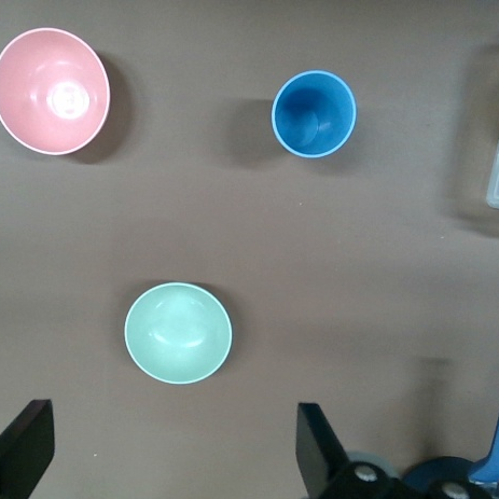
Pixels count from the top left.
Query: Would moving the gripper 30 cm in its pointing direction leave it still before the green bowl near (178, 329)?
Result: Yes
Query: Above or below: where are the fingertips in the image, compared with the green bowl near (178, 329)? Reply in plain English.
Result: In the image, the fingertips are below the green bowl near (178, 329).
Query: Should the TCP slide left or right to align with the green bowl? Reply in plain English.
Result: In the photo, the green bowl is found to the left of the gripper.
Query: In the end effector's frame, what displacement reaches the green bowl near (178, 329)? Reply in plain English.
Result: Measured from the fingertips in the end effector's frame, the green bowl near (178, 329) lies 2.4 cm to the left, 8.3 cm down and 40.6 cm forward.
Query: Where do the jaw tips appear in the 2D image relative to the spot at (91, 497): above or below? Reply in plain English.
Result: The jaw tips appear above the spot at (91, 497) in the 2D image.
